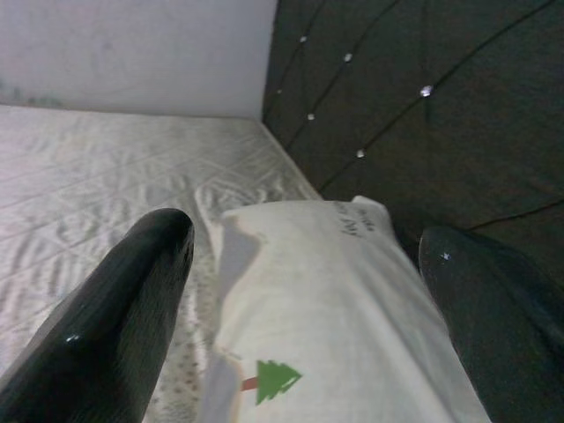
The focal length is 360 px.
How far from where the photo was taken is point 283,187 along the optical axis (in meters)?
0.969

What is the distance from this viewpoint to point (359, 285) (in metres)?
0.454

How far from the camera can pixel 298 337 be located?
1.212ft

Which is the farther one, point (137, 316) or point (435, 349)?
point (435, 349)

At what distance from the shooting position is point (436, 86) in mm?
583

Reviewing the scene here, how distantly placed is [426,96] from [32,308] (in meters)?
0.698

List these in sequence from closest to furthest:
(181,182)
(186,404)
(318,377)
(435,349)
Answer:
(318,377) < (435,349) < (186,404) < (181,182)

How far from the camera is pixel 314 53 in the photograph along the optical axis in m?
0.956

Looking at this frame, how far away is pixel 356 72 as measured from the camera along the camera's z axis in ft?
2.573

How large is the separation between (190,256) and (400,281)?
0.437 meters

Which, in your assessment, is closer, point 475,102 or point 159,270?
point 159,270

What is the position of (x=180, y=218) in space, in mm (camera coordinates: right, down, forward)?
(-28, 2, 93)

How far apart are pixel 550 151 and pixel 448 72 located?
20.6 centimetres

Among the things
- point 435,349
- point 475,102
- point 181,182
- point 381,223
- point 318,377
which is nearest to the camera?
point 318,377

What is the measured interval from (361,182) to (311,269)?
15.04 inches

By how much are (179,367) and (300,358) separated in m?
0.224

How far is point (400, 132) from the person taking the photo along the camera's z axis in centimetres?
66.6

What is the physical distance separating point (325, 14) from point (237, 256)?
27.39 inches

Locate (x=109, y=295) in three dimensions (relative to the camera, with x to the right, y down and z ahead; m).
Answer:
(-0.031, 0.015, 0.063)

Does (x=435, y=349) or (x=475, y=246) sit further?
(x=435, y=349)

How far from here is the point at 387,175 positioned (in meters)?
0.707

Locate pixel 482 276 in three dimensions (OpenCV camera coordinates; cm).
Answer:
(4.1, 1.3, 7.6)

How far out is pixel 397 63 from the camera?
66.6cm
